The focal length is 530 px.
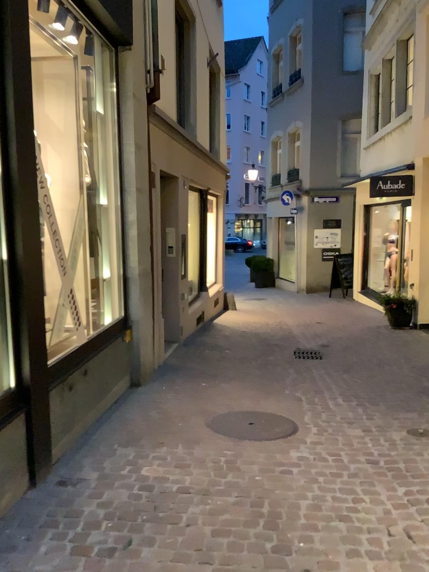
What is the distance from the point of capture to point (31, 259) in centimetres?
289

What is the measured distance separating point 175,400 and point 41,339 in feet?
6.45

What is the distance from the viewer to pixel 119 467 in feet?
10.5

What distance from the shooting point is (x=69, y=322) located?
376 cm

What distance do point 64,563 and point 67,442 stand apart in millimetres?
1340

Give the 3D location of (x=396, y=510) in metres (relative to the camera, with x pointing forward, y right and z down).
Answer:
(2.77, 0.94, 1.16)

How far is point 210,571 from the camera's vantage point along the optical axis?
2221mm

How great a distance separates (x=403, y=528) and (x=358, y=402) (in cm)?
217

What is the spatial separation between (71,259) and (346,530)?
2.42 meters

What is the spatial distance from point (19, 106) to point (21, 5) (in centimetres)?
54

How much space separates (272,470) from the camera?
3.25m

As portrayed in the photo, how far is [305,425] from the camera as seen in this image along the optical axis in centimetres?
412

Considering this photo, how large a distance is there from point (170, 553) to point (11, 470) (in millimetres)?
978

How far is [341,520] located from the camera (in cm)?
266

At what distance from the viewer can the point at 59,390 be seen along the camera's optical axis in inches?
134

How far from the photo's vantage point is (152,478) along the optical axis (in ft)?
10.1

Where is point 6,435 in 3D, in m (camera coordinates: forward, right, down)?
(2.72, -1.07, 0.77)

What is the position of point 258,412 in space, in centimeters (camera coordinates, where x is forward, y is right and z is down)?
(441, 36, 105)
